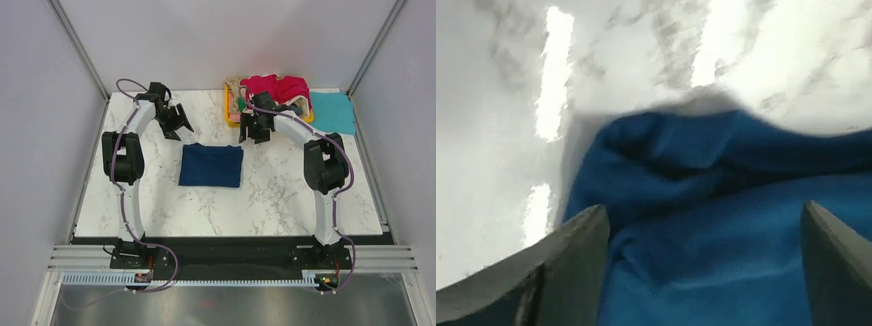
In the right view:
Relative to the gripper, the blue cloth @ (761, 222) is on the right.
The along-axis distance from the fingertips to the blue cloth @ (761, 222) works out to 2.8 centimetres.
